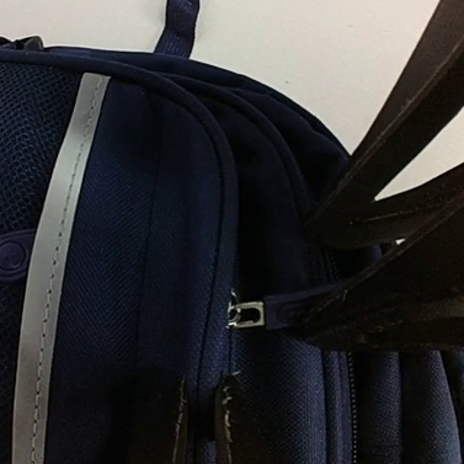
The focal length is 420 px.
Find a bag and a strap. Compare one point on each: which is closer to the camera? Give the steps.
Bag: at (62, 228), depth ≈ 10.7 cm
Strap: at (176, 41), depth ≈ 26.9 cm
Comparison: 10.7 < 26.9
Closer to the camera: bag
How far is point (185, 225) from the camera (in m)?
0.113
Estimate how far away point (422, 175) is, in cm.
21.4
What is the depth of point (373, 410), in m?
0.107
